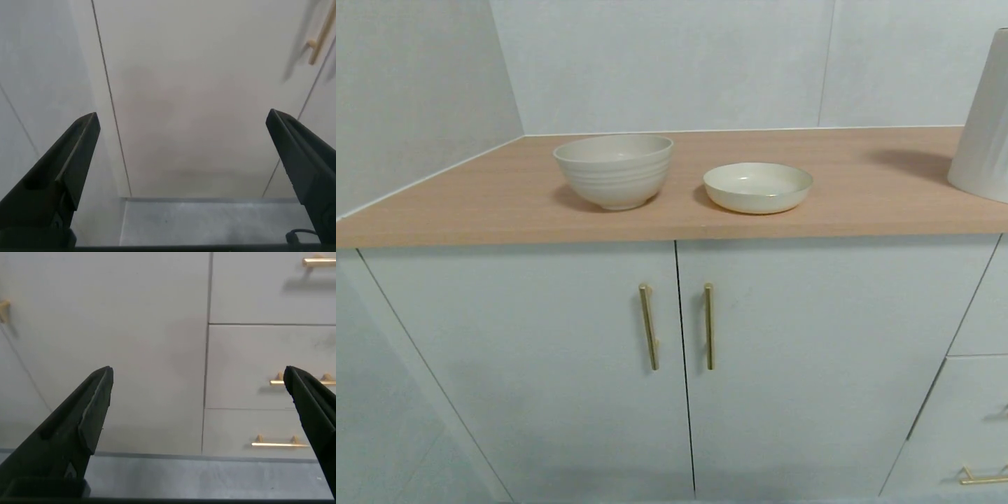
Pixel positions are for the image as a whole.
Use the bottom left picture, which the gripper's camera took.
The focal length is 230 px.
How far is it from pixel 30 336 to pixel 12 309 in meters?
0.055

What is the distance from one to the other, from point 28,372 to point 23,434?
0.949 ft

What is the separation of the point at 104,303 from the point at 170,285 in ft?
0.389

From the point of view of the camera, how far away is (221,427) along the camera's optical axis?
586 millimetres

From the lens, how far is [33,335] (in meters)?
0.457

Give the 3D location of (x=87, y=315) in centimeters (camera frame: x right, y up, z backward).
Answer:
(-14.1, 10.9, -41.3)

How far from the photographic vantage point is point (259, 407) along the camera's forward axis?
1.715 ft

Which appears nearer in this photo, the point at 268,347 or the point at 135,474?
the point at 268,347

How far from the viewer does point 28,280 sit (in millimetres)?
382

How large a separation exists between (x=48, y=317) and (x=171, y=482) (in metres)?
0.568

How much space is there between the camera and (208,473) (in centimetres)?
71.9

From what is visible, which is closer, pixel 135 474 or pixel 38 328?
pixel 38 328

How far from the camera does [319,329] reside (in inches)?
15.07

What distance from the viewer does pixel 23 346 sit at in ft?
1.573

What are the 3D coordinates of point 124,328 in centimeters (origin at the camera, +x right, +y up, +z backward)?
(-7.7, 9.0, -42.1)

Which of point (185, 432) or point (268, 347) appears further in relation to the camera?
point (185, 432)

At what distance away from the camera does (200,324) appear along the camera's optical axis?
0.400 meters
